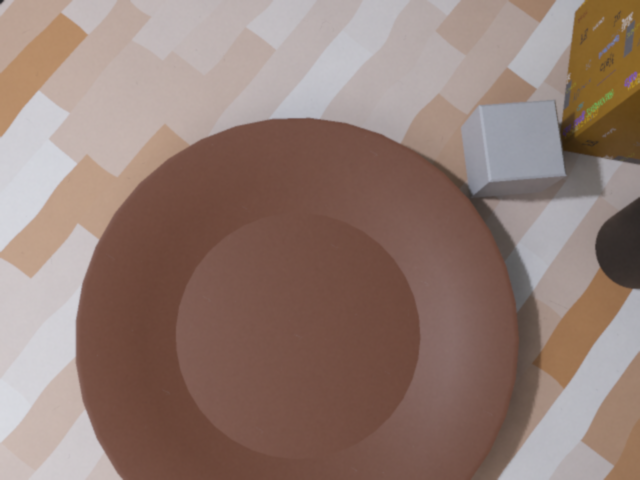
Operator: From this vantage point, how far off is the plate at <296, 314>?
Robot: around 0.47 m
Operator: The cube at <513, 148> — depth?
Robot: around 0.45 m
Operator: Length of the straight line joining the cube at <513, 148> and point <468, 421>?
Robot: around 0.16 m
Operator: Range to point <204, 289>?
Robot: around 0.47 m
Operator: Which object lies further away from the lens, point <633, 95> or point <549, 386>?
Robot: point <549, 386>
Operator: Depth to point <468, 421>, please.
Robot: around 0.45 m
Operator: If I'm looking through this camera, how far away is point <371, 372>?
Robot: around 0.47 m
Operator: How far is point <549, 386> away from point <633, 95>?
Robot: around 0.18 m
